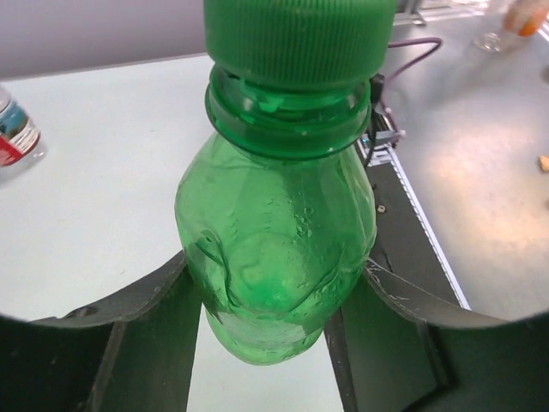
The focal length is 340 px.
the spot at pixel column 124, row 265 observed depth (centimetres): 39
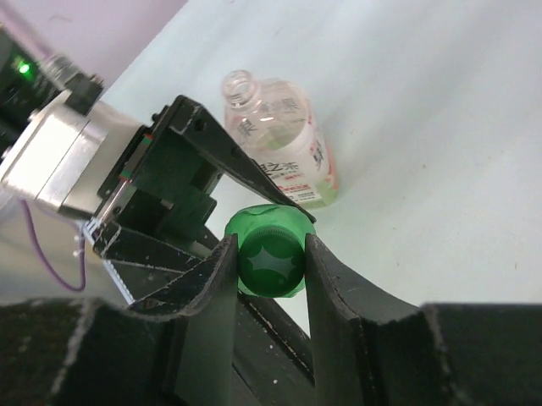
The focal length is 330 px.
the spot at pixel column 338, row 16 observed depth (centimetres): 52
